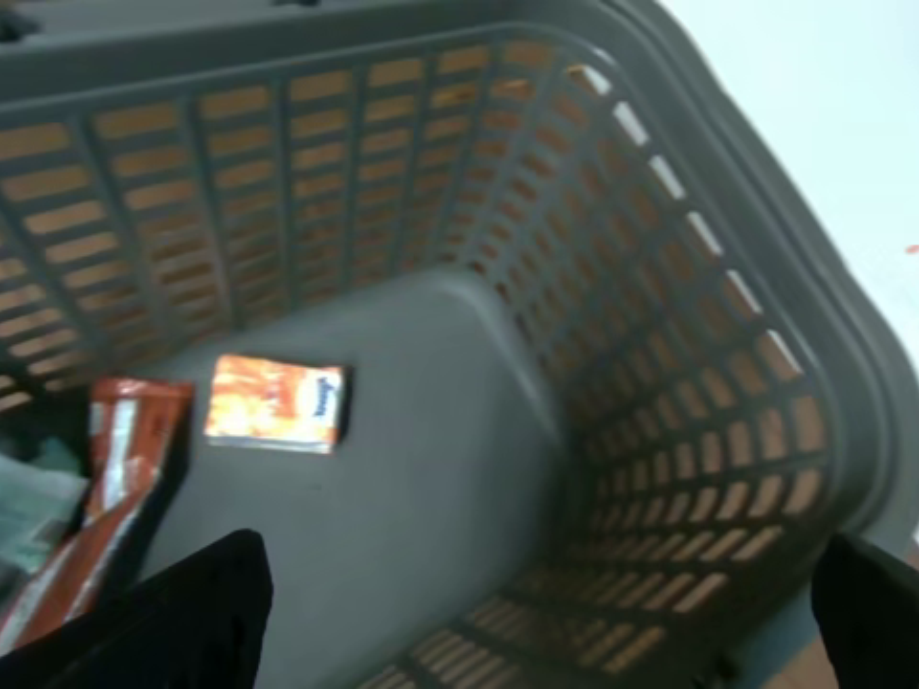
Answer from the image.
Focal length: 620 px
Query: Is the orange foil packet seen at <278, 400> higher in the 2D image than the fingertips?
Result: Yes.
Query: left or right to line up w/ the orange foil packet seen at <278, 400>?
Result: It's left for the orange foil packet seen at <278, 400>.
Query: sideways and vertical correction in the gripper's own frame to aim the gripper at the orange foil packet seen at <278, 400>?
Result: The alignment correction needed for the orange foil packet seen at <278, 400> in gripper coordinates is 162 mm left and 127 mm down.
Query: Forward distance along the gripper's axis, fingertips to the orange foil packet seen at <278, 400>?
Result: Close to 256 mm.
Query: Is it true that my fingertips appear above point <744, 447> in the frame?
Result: No.
